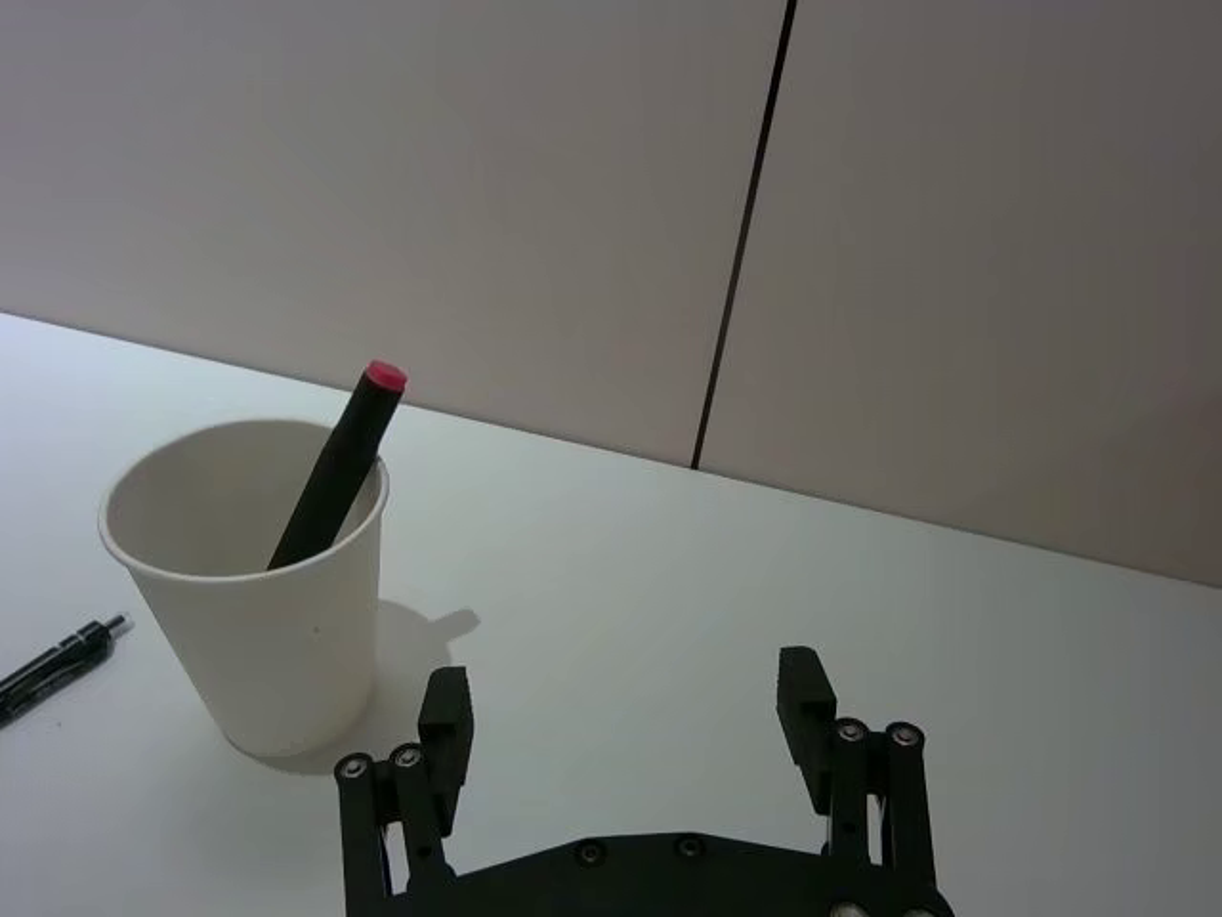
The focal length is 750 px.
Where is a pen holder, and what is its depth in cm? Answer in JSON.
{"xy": [273, 644], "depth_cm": 26.5}
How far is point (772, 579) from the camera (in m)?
0.425
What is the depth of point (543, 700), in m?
0.347
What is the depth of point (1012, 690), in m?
0.378
